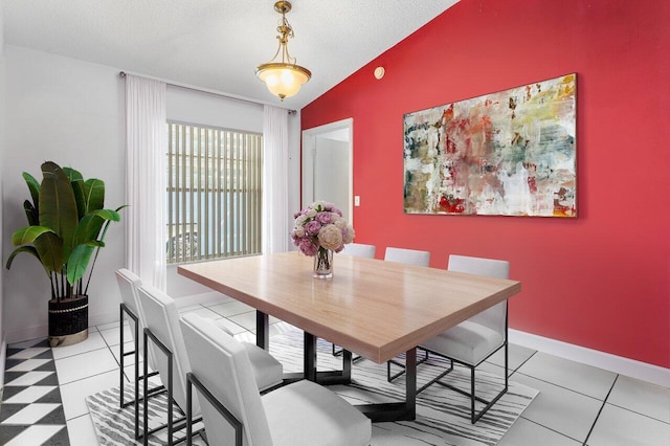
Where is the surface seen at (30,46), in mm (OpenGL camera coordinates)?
(-2787, 1617, -3191)

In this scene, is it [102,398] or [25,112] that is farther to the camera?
[25,112]

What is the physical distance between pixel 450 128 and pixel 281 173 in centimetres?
251

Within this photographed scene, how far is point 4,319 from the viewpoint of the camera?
10.2 ft

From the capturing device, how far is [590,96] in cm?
271

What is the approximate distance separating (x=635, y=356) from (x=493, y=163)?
1.82 metres

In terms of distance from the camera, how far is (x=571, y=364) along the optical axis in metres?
2.76

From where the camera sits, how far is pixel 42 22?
2936 millimetres

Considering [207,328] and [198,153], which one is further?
[198,153]

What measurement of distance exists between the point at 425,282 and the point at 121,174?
11.3 ft

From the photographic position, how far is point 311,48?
3.89m

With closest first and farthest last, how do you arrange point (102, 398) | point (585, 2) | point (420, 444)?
point (420, 444) → point (102, 398) → point (585, 2)

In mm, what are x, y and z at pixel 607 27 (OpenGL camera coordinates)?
(2050, 1468, -2617)

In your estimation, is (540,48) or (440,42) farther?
(440,42)

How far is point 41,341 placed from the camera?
3.19 metres

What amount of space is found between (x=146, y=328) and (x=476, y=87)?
11.0 ft

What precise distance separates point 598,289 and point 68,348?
175 inches

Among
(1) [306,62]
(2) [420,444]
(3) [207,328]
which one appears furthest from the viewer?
(1) [306,62]

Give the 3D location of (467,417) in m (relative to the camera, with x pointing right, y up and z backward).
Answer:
(0.79, -1.15, -2.06)

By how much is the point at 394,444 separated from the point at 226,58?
152 inches

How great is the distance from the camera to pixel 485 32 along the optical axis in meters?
3.30

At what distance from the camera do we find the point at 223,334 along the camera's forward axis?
103cm

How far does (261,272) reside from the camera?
2.27 meters
